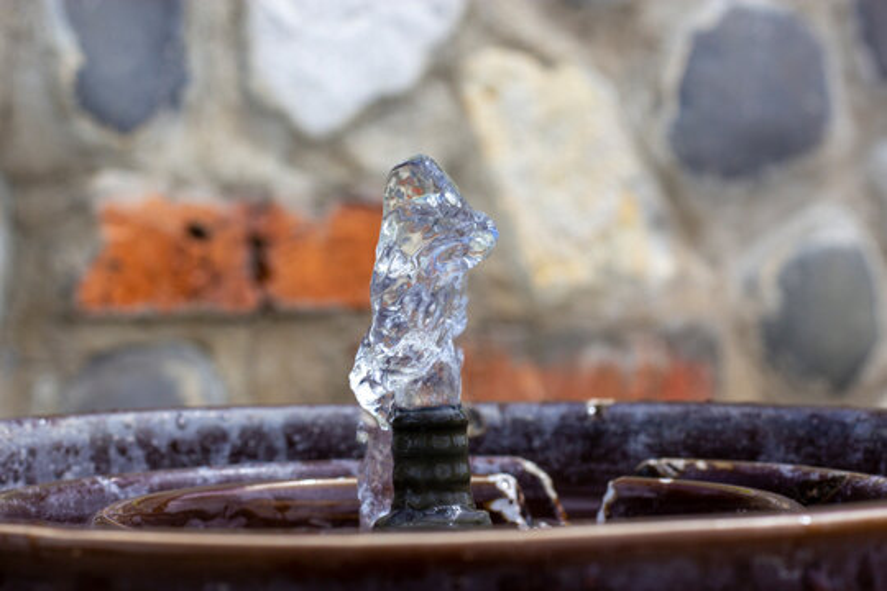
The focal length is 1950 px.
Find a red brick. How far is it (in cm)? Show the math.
Location: (227, 258)
Endpoints: (89, 268), (372, 255)
Apparent size = √((372 − 89)² + (268 − 255)²) = 283 px
Real size ≈ 19.8 cm
Depth = focal length × real size ÷ apparent size = 1950 × 19.8 ÷ 283 = 136.4 cm
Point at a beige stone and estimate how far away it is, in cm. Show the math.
Location: (565, 174)
Endpoints: (496, 50), (631, 283)
Apparent size = √((631 − 496)² + (283 − 50)²) = 269 px
Real size ≈ 20.0 cm
Depth = focal length × real size ÷ apparent size = 1950 × 20.0 ÷ 269 = 145.0 cm
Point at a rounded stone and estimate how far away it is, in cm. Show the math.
Location: (145, 380)
Endpoints: (64, 388), (217, 373)
Apparent size = √((217 − 64)² + (388 − 373)²) = 154 px
Real size ≈ 10.7 cm
Depth = focal length × real size ÷ apparent size = 1950 × 10.7 ÷ 154 = 135.5 cm
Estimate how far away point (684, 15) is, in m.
1.488
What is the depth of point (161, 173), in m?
1.362
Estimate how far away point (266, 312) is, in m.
1.374
